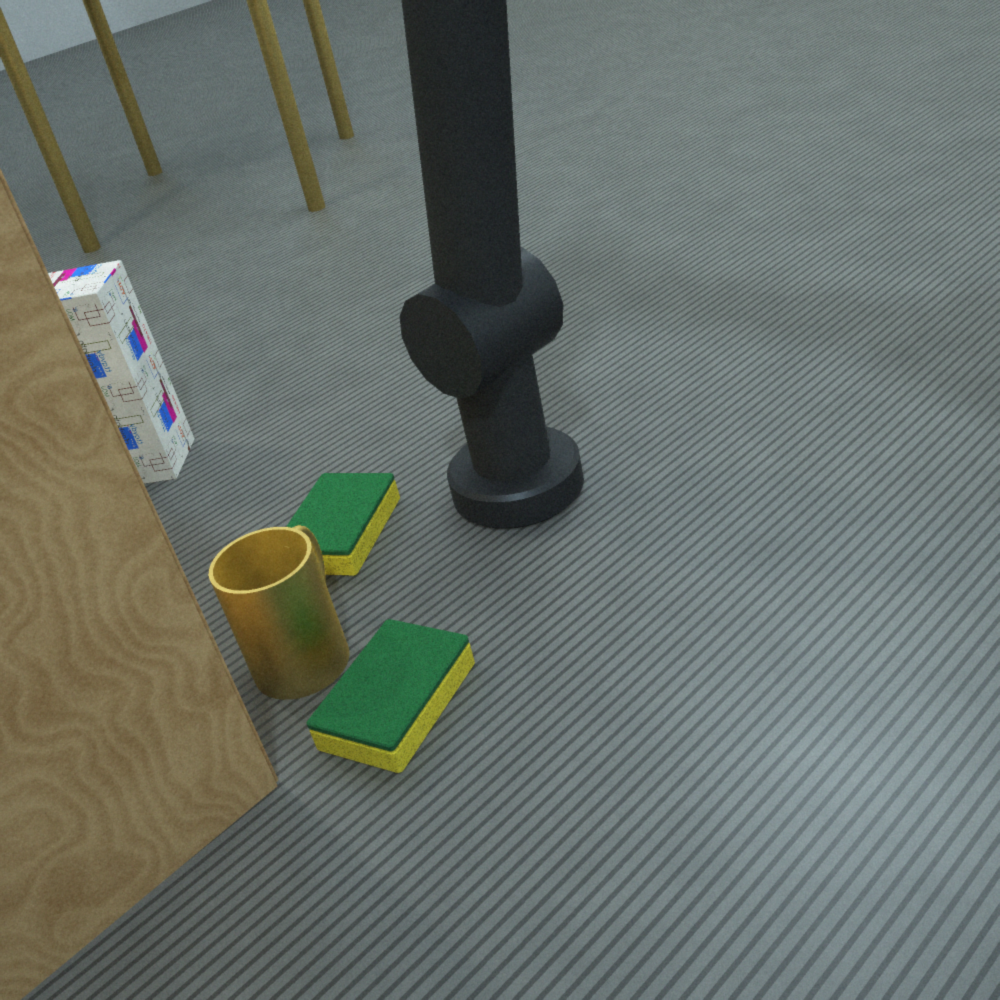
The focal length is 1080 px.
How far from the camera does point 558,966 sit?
0.582m

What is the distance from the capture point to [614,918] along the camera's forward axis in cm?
59.9

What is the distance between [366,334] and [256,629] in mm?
608

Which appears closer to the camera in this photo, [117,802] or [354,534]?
[117,802]

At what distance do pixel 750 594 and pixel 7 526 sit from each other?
50.4 centimetres

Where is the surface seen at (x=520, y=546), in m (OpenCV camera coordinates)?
(0.017, 0.039, 0.892)

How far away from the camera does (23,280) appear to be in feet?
1.673

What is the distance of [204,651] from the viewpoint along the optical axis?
64.9 centimetres

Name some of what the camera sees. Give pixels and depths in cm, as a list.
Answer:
- sponge [392,695]: 73.6 cm

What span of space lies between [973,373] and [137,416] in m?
0.787

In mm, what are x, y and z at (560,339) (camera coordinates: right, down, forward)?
(67, -177, 1184)

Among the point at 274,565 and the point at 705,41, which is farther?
the point at 705,41

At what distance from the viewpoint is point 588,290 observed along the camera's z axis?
50.14 inches

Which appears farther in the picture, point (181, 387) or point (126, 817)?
point (181, 387)

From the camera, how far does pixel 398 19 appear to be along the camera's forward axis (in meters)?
2.885

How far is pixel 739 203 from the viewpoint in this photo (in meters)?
1.405

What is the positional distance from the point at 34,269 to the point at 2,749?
0.832ft

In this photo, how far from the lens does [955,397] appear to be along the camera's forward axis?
951 mm
